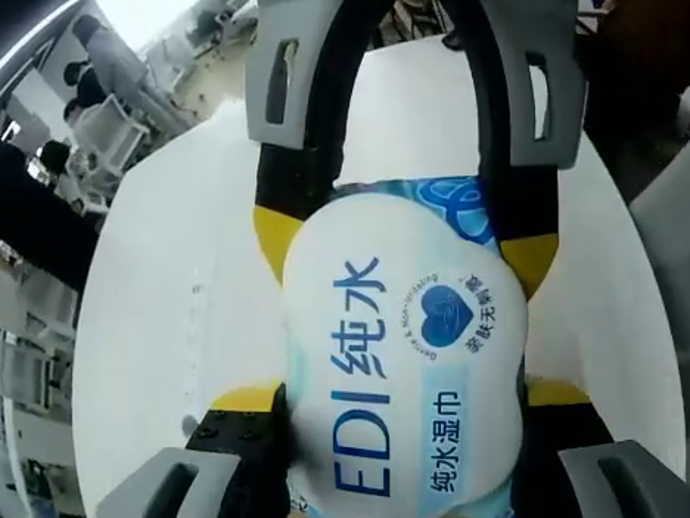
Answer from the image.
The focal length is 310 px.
ok so the spot at (183, 87) and the spot at (366, 368), which one is further away from the camera in this shot
Answer in JSON. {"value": "spot at (183, 87)"}
How far off is the spot at (146, 117) from whoever took this picture (inches)? Answer in JSON. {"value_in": 90.1}
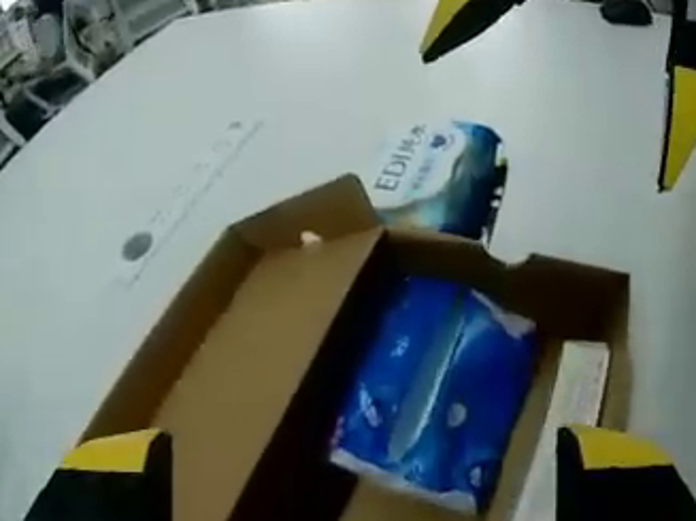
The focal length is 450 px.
ok so the spot at (350, 281) and the spot at (571, 162), which one is further away from the camera in this shot
Answer in JSON. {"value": "spot at (571, 162)"}
How far off is the spot at (241, 334) from whoever took this picture (inches)? Answer in JSON. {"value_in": 12.5}
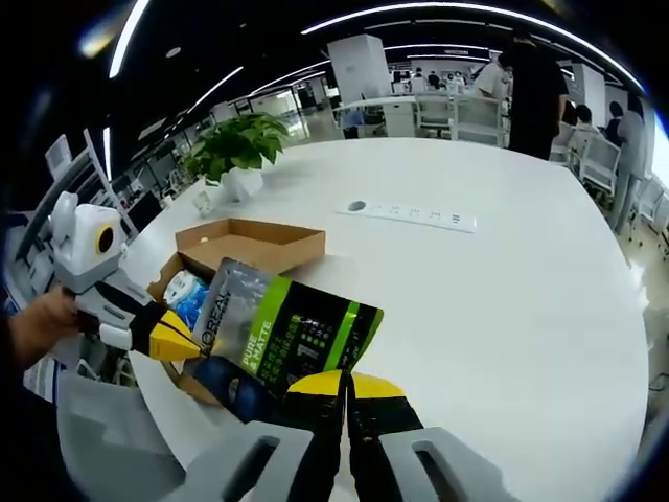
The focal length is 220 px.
ok so the spot at (439, 355) and the spot at (429, 129), which one is further away from the camera in this shot
Answer in JSON. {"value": "spot at (429, 129)"}
How far off is the spot at (461, 175) from whoever took this picture (inches)? Answer in JSON. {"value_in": 19.5}
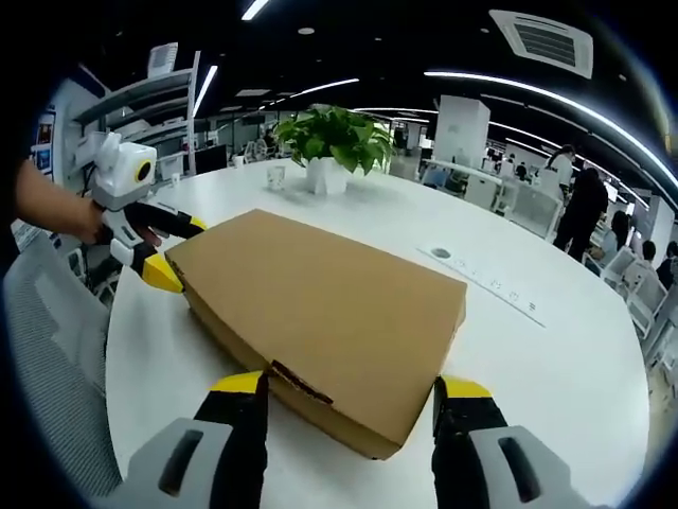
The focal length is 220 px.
ok so the spot at (264, 346) and the spot at (291, 217), which one is further away from the camera in this shot
Answer in JSON. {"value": "spot at (291, 217)"}
How far off is the spot at (470, 295) from whoever took this picture (inches)? Answer in JSON. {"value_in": 12.6}
